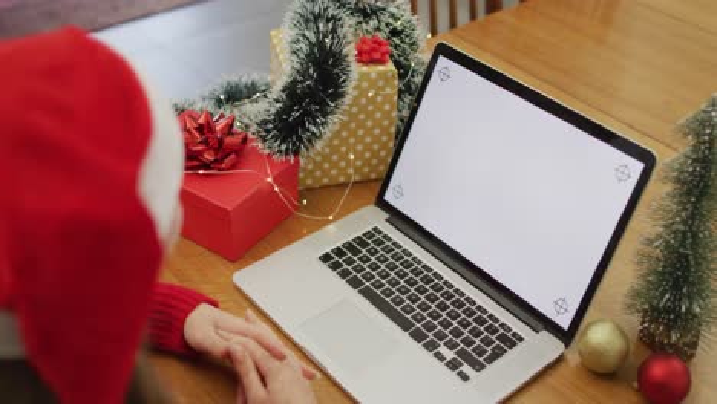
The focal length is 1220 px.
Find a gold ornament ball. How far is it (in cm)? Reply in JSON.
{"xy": [602, 346], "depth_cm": 141.1}
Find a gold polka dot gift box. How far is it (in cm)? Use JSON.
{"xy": [353, 127], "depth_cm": 165.9}
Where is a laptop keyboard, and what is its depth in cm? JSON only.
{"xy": [422, 302], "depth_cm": 150.3}
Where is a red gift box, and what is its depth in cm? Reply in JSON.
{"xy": [238, 202], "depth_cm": 153.4}
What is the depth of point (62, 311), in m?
1.048
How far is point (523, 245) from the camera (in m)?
1.493
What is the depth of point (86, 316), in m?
1.059
